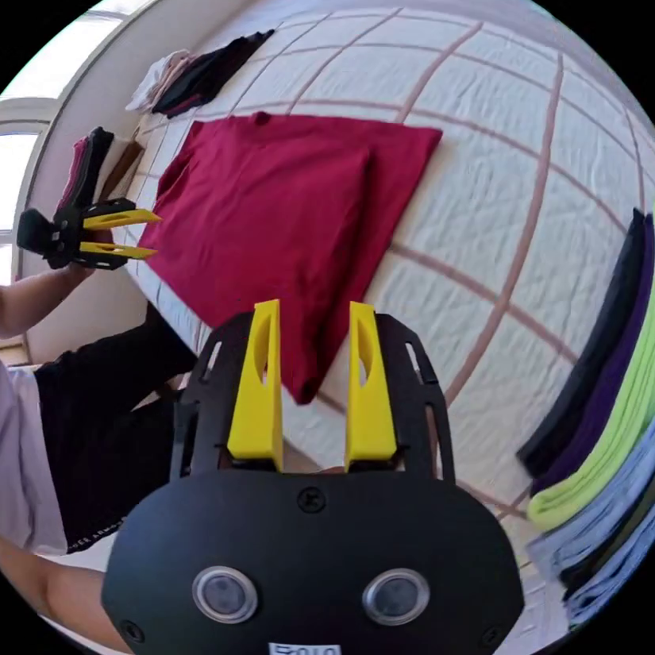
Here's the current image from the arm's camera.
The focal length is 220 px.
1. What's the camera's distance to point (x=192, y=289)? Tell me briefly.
Seen from the camera, point (x=192, y=289) lies at a depth of 37.0 cm.
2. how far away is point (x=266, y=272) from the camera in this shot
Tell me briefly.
Measured from the camera, point (x=266, y=272) is 29.7 cm away.
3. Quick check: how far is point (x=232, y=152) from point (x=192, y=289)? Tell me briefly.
The real-world distance between point (x=232, y=152) and point (x=192, y=289) is approximately 27.6 cm.
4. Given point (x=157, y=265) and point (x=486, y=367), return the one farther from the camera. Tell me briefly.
Given point (x=157, y=265) and point (x=486, y=367), the farther one from the lens is point (x=157, y=265).
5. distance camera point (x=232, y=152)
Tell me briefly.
Point (x=232, y=152) is at a depth of 31.5 cm.
